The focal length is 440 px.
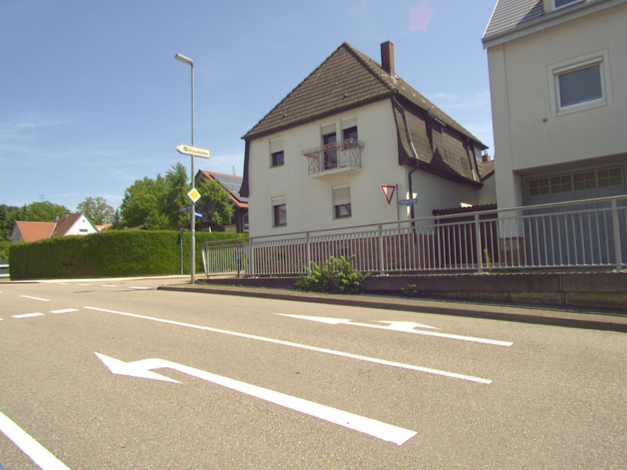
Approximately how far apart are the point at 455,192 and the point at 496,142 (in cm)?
651

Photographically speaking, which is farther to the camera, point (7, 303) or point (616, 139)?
point (7, 303)

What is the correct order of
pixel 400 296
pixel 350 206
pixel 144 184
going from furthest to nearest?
pixel 144 184 → pixel 350 206 → pixel 400 296

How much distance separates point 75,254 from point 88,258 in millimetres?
945

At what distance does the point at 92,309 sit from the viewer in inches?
458

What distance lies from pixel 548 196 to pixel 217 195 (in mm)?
25099

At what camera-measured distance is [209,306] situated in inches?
437

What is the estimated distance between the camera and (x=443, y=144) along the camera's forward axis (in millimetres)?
20439

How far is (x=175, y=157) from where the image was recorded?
1569 cm

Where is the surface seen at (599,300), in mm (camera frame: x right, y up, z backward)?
(5077, -1129, -7671)

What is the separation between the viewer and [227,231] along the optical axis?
129 feet

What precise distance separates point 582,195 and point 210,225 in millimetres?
31439

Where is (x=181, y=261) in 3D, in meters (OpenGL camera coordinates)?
(-9.05, -1.77, -30.40)

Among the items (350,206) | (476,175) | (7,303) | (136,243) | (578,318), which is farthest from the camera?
(136,243)

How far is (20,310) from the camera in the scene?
38.3 ft

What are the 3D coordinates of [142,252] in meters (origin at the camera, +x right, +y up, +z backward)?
(-11.03, -1.08, -28.66)

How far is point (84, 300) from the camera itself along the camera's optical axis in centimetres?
1373

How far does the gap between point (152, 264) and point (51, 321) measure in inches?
787

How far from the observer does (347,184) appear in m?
18.4

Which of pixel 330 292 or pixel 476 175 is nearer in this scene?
pixel 330 292

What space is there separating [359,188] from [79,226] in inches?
2464

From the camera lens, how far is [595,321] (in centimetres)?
688

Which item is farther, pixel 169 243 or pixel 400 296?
pixel 169 243
